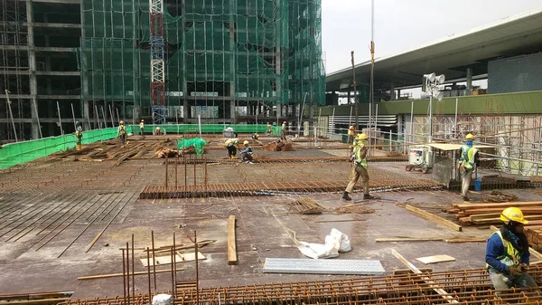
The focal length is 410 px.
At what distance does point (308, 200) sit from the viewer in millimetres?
10898

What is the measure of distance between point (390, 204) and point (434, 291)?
5528 millimetres

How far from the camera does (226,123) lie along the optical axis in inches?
1956

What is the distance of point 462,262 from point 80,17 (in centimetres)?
5598

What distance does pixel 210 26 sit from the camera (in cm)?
4803

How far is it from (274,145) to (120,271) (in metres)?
19.7

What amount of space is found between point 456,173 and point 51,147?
20676 millimetres

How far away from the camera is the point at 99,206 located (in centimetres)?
1050

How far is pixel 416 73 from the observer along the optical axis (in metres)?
50.2

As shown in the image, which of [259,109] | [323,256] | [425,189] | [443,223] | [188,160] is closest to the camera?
[323,256]

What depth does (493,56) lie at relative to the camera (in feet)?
116

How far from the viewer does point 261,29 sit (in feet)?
163

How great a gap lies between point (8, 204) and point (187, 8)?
43.6 m

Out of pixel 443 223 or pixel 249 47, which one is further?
pixel 249 47

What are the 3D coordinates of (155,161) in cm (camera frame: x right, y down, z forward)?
(-579, 45, 2044)

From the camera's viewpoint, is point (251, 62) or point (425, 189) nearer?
point (425, 189)

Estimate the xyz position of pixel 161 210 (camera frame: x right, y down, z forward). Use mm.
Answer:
(-2730, 1438, 10109)

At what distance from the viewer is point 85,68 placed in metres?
47.9

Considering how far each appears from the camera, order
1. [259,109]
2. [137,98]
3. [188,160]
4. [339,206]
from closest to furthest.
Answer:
[339,206]
[188,160]
[137,98]
[259,109]

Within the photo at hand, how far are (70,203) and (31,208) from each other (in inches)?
36.7

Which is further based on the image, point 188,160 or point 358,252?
point 188,160

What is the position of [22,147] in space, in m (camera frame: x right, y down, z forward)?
(-11.46, -0.21, 18.72)

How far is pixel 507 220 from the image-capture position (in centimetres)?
469
